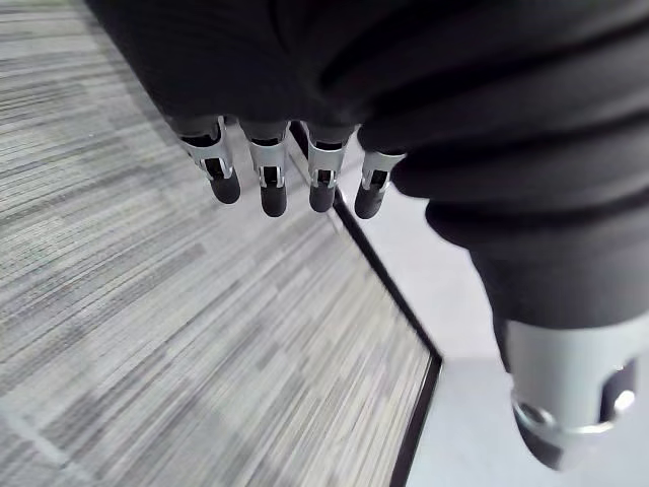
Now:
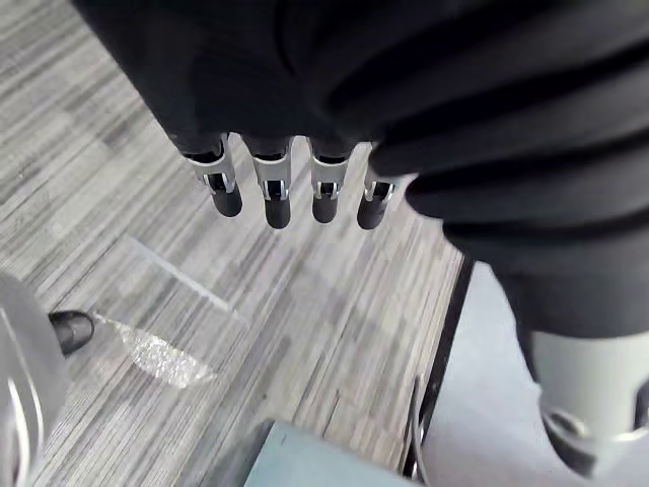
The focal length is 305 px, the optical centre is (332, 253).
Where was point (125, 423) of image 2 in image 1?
out of view
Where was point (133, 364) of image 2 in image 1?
out of view
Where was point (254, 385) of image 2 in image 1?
out of view
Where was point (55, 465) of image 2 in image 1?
out of view
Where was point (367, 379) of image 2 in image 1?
out of view
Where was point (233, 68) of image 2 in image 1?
on the gripper
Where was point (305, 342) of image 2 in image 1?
out of view
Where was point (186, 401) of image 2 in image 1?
out of view
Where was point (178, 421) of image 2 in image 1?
out of view
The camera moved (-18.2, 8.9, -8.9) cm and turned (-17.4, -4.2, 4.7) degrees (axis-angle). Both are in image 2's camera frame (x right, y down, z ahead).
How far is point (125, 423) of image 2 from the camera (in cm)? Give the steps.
Same point in image 1: out of view, so can't triangulate
Depth by eye ≈ 49.2 cm
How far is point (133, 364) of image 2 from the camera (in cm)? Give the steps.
Same point in image 1: out of view, so can't triangulate
Depth by eye ≈ 50.6 cm
